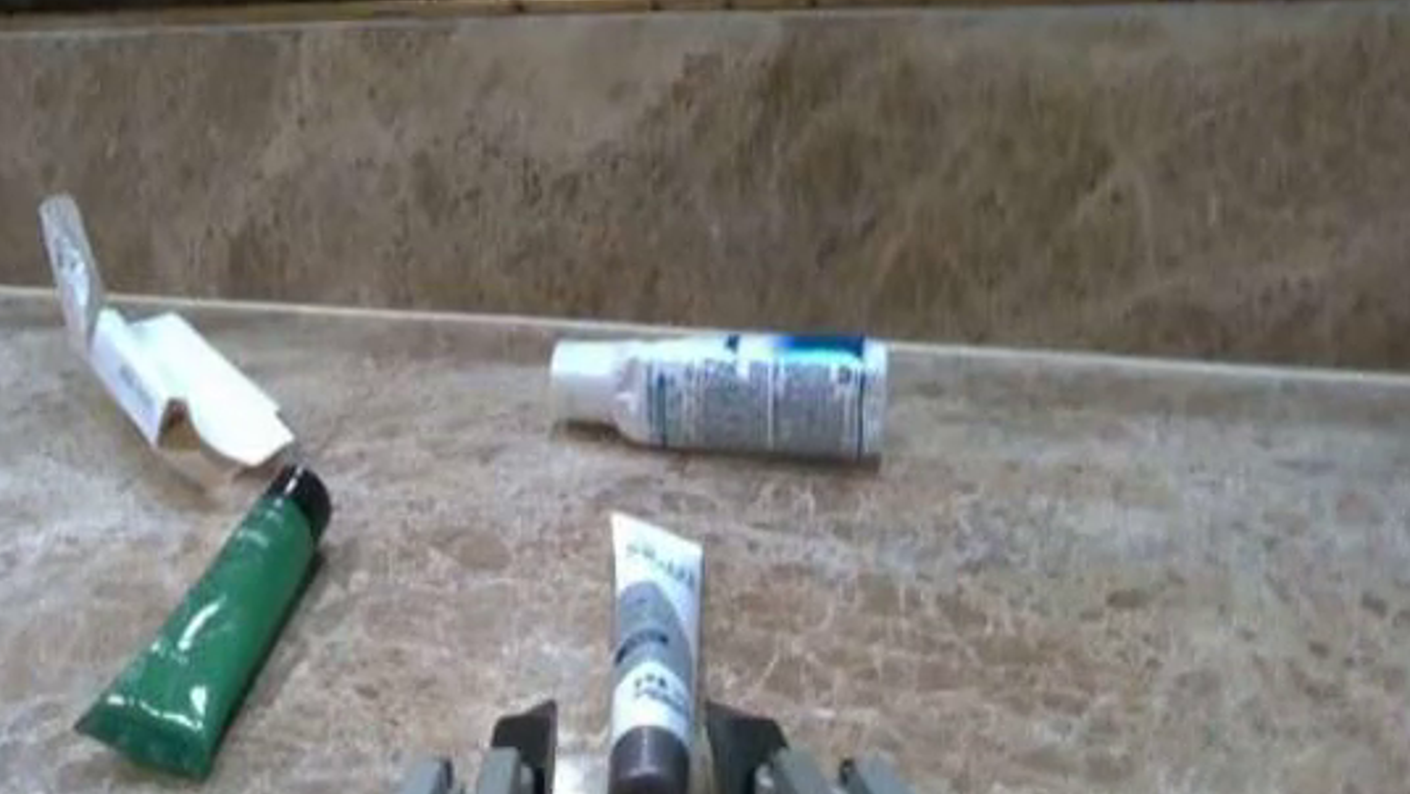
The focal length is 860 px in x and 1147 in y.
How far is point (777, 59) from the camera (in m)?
0.413
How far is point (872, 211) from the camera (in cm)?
42.4
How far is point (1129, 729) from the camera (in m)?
0.236
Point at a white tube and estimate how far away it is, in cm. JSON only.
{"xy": [656, 569], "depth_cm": 27.4}
